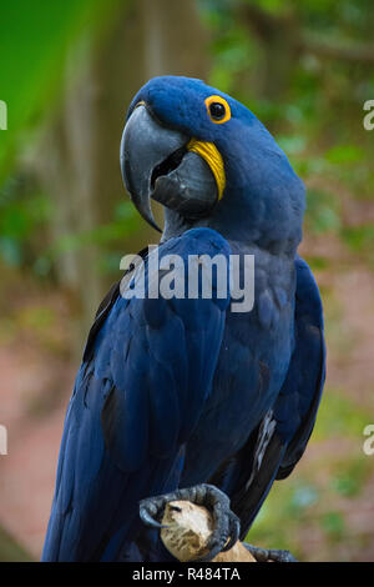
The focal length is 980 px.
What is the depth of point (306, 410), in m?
0.72
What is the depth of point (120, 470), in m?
0.64
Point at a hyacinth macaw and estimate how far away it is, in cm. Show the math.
Location: (192, 350)
Opposite edges: (151, 560), (237, 103)
Size in the image = √((237 - 151)² + (560 - 103)²) = 465 px
True size ≈ 31.0 cm
Depth = focal length · true size / size in the image = 980 · 31.0 / 465 = 65.3 cm
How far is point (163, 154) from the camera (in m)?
0.65
